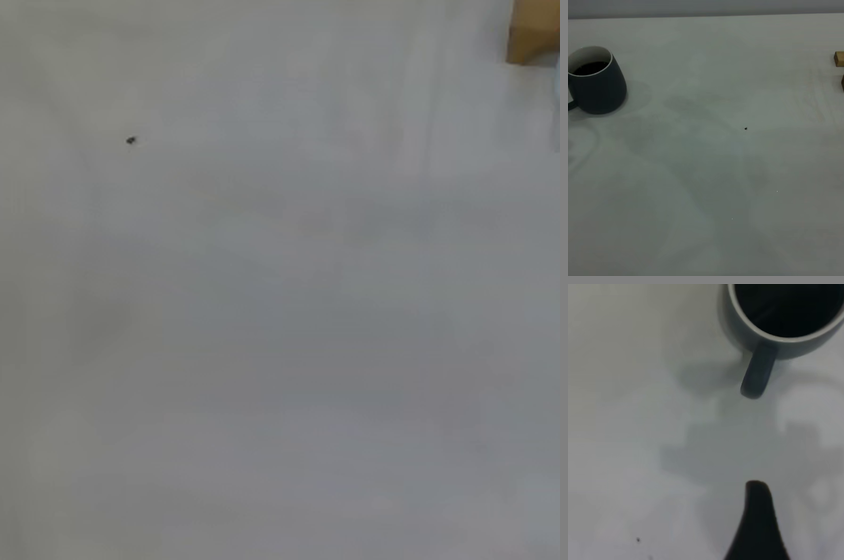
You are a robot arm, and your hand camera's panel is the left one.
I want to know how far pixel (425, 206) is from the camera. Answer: 54 cm.
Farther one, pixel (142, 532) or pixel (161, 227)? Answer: Pixel (161, 227).
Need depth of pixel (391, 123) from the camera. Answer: 57 cm.
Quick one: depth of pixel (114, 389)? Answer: 51 cm.
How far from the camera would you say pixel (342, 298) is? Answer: 52 cm.
